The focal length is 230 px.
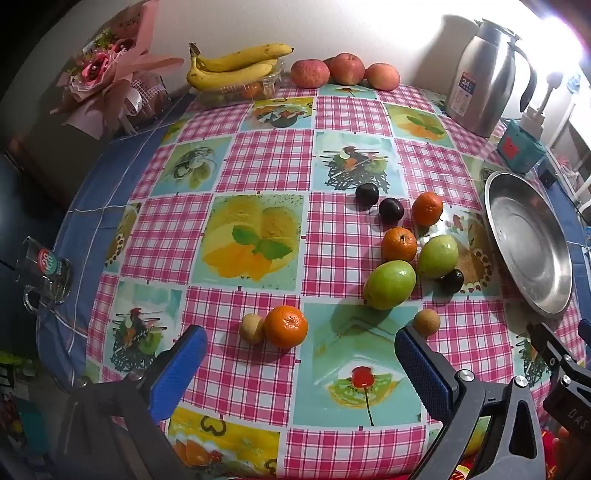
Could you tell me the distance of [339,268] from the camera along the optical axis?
22.0cm

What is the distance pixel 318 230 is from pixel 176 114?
44.3cm

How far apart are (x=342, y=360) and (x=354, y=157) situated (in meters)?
0.247

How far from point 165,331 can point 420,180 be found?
1.169 ft

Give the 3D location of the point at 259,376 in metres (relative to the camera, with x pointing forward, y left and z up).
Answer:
(0.181, 0.035, -0.103)

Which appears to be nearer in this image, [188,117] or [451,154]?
[451,154]

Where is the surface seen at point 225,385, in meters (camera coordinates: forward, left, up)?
(0.178, 0.067, -0.115)

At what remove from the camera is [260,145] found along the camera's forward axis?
298 mm

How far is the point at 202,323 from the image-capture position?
0.206 m

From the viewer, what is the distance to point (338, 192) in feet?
0.838

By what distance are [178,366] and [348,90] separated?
0.502 metres

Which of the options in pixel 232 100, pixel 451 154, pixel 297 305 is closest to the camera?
pixel 297 305

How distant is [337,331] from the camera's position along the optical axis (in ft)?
0.643

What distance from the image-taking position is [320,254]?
0.227m

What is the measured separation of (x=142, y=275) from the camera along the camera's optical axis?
0.759 ft

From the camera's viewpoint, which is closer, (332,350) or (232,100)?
(332,350)

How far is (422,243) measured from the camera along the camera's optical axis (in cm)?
22.4
